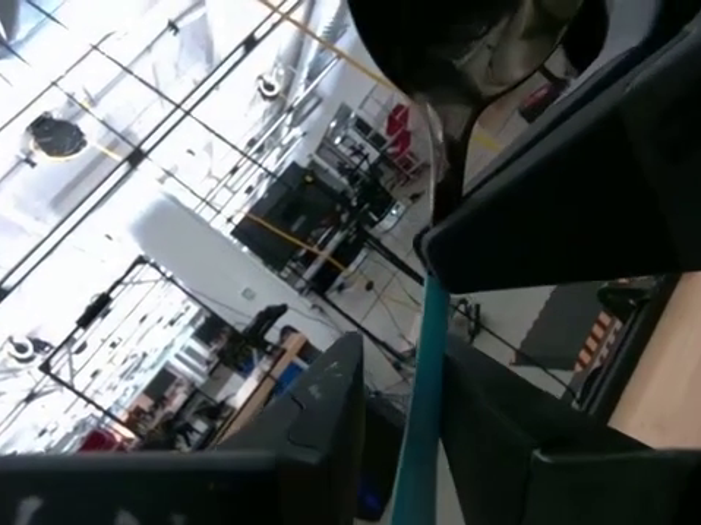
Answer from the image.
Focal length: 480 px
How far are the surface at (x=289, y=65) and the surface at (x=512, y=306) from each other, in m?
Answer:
Straight line: 2.54 meters.
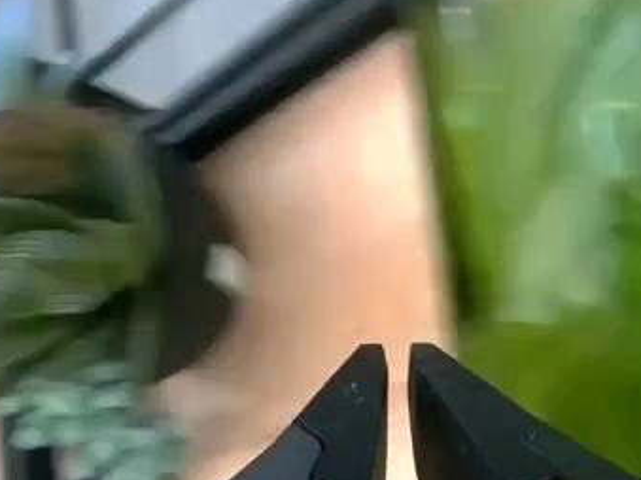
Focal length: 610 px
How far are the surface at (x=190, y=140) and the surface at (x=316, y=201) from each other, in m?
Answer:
Straight line: 0.06 meters.
